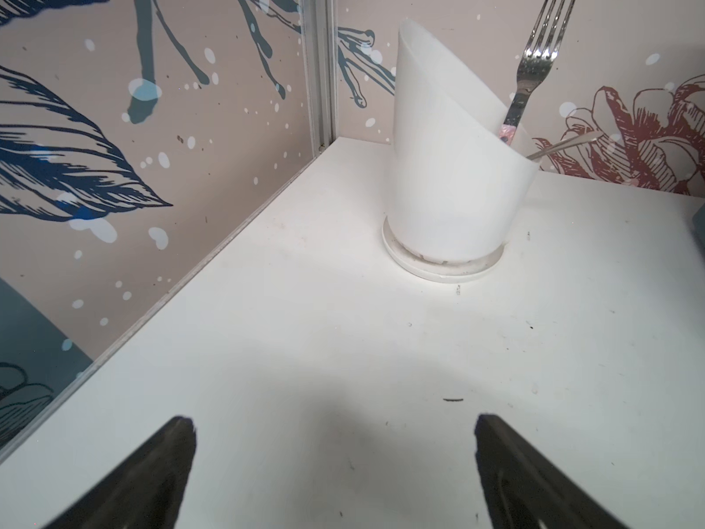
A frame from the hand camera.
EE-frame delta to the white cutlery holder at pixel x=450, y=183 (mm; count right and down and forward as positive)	+78, -40, +139
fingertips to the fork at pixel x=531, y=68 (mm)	292
